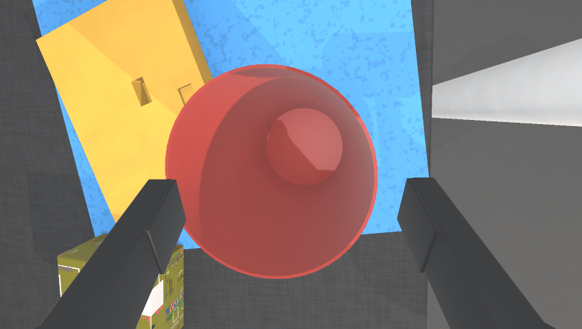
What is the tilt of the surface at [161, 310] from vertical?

0 deg.

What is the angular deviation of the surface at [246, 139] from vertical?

11 deg.

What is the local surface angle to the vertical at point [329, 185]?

13 deg.

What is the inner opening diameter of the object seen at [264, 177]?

8.7 cm.

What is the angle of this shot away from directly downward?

14 deg.

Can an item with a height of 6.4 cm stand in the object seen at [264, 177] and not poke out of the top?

Yes.

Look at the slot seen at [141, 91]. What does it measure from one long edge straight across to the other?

1.0 cm.

